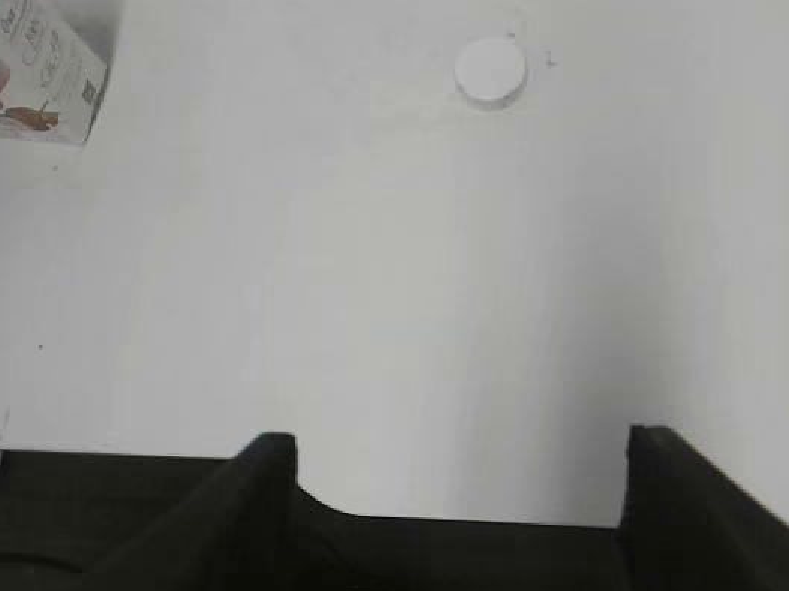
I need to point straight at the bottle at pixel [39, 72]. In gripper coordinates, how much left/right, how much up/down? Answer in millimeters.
left: 205 millimeters, up: 37 millimeters
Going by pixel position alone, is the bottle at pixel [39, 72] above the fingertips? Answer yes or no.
yes
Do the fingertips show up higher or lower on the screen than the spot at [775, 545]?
higher
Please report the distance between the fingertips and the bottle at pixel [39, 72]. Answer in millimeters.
361 millimeters
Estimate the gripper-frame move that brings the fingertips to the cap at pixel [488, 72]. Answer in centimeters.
right: 2.1 centimeters, up: 3.3 centimeters, forward: 33.5 centimeters
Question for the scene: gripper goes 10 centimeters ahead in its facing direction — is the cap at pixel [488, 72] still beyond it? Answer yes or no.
yes
